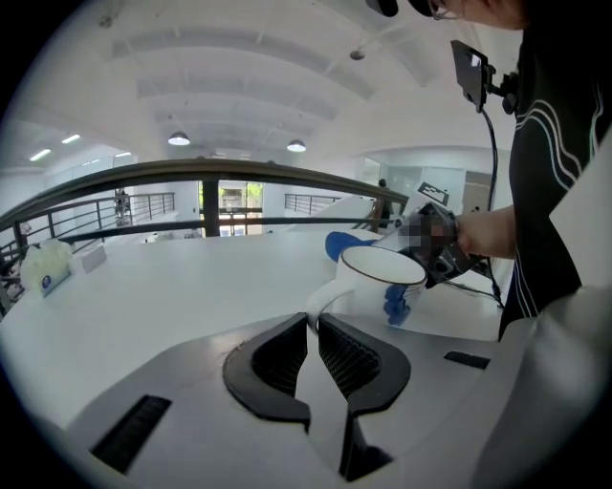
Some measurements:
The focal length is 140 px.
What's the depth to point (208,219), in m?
Approximately 0.493 metres.
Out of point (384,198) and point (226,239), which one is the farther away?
Point (384,198) is more distant.
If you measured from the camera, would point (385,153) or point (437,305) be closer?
Point (437,305), I think.
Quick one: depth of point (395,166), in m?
Around 4.222 metres.
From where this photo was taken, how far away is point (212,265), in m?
Around 0.272 metres.
